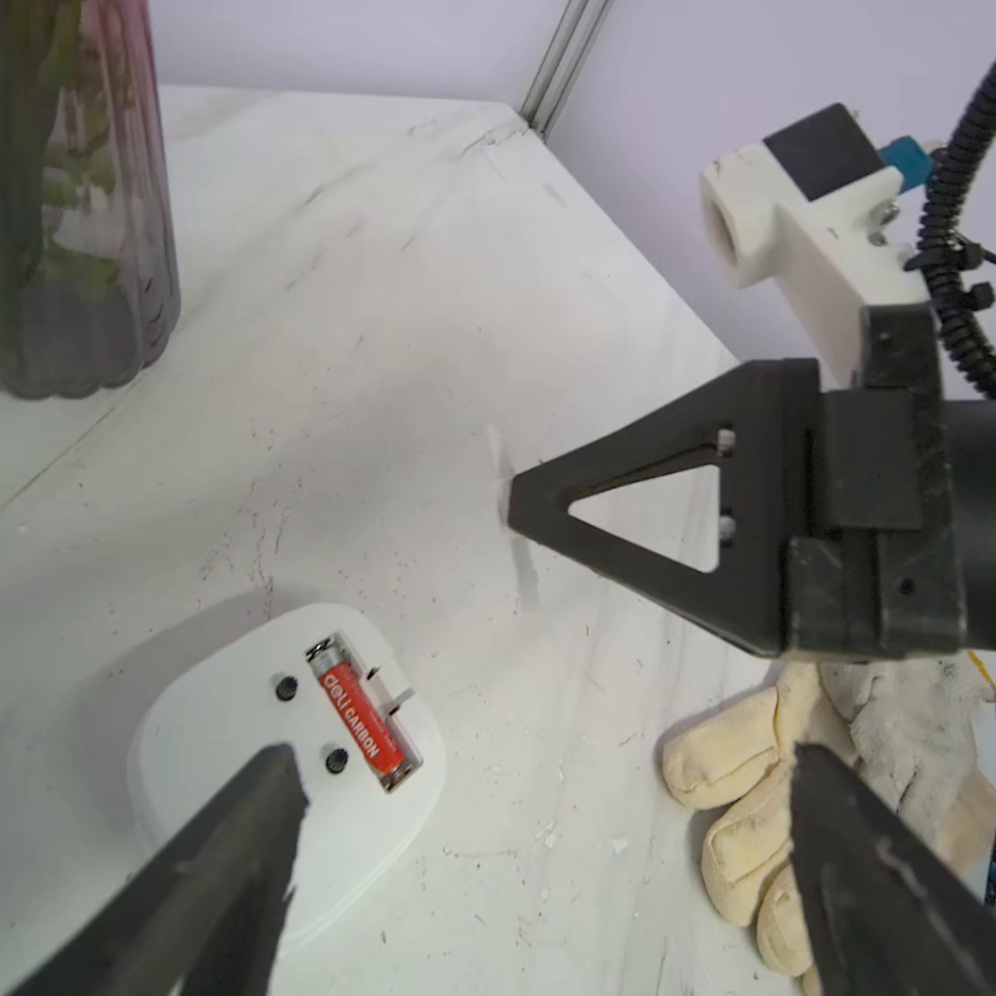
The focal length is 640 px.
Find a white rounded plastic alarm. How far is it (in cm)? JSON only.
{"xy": [210, 737], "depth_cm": 20.7}
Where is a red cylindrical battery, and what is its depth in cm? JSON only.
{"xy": [364, 712], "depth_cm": 23.7}
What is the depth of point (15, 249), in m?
0.228
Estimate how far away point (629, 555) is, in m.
0.166
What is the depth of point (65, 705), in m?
0.226
